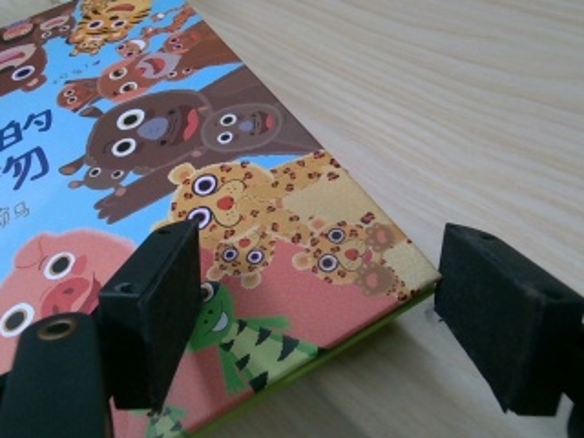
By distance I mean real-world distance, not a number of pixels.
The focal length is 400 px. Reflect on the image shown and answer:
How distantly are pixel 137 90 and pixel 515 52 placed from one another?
0.171 metres

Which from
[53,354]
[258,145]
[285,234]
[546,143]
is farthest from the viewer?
[546,143]

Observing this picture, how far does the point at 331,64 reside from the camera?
0.203 meters

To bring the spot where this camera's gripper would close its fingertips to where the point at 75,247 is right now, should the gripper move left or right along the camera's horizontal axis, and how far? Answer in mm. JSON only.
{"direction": "left", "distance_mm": 63}

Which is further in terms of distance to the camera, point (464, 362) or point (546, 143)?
point (546, 143)

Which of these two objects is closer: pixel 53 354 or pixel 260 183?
pixel 53 354

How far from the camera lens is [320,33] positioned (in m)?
0.220

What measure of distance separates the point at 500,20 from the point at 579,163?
9.6cm

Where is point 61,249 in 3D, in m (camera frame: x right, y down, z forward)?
(-0.062, 0.008, 0.104)

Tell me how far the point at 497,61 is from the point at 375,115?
0.064 meters

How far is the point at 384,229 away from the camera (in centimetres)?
9.9

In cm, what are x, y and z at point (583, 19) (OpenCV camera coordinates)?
(13.8, -9.5, 19.2)

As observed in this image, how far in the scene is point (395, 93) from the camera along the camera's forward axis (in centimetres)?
18.3

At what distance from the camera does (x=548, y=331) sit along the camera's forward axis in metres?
0.064

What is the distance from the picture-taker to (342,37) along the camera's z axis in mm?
215

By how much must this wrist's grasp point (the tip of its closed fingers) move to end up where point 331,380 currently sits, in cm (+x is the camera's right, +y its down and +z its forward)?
(0.6, 4.1, 0.5)

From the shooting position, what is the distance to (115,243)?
0.103 metres

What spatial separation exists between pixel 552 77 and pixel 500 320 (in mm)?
149

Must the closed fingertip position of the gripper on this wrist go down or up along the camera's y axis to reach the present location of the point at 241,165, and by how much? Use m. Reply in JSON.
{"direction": "up", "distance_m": 0.023}

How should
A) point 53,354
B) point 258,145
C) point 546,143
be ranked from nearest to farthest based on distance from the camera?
point 53,354 → point 258,145 → point 546,143

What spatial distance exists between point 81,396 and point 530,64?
0.208 m

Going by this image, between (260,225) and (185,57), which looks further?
(185,57)

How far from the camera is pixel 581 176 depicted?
0.144 meters

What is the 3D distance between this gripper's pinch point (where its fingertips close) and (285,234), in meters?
0.014

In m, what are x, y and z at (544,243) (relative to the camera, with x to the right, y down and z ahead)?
(0.083, 0.008, 0.132)

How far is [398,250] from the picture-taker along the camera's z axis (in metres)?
0.095
